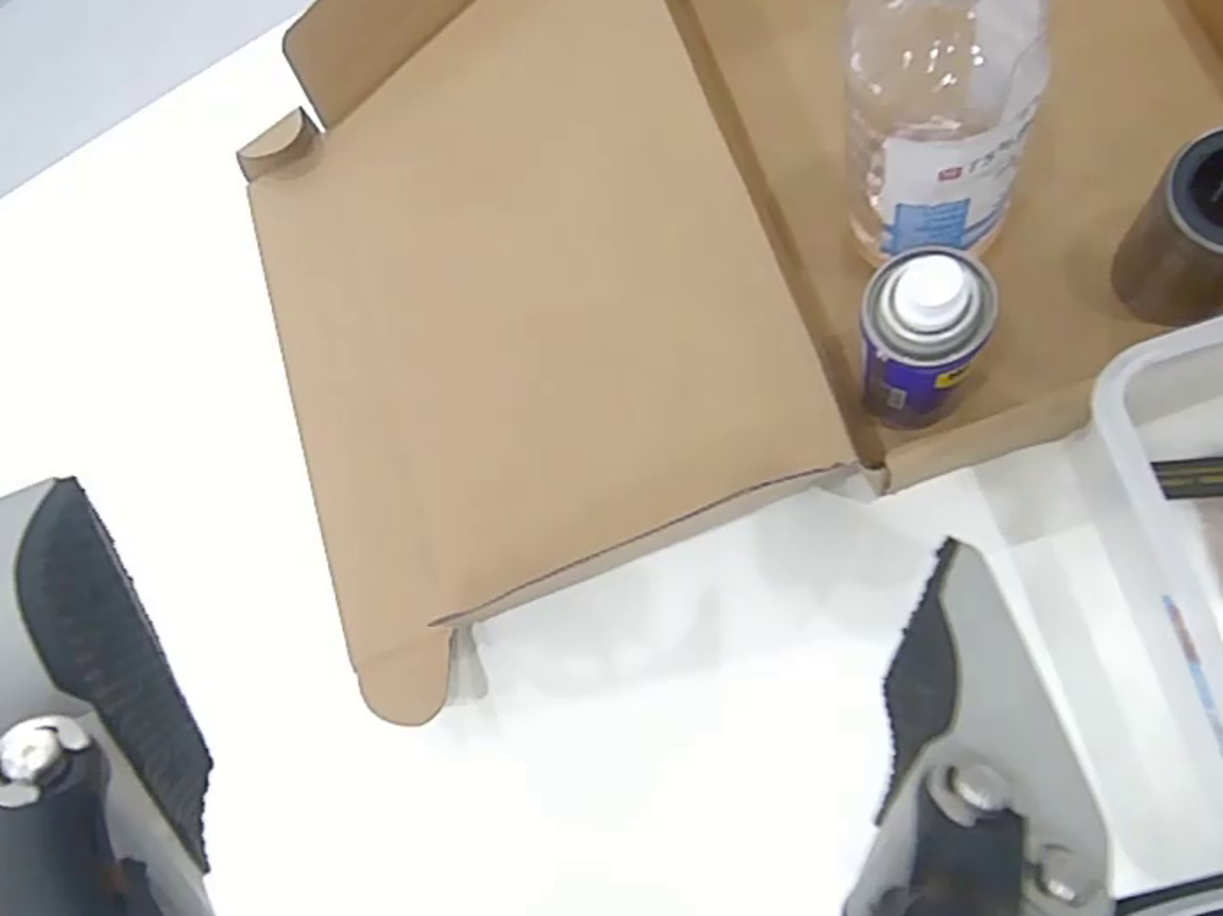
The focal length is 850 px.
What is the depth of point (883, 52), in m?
0.259
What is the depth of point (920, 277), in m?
0.279
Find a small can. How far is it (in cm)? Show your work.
Pixel: (929, 311)
Edges: (862, 337), (989, 337)
Size in pixels = 989 - 862 = 127 px
Real size ~ 4.1 cm
Distance from the camera = focal length * real size / size in pixels = 850 * 4.1 / 127 = 27.4 cm
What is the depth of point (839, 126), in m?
0.404
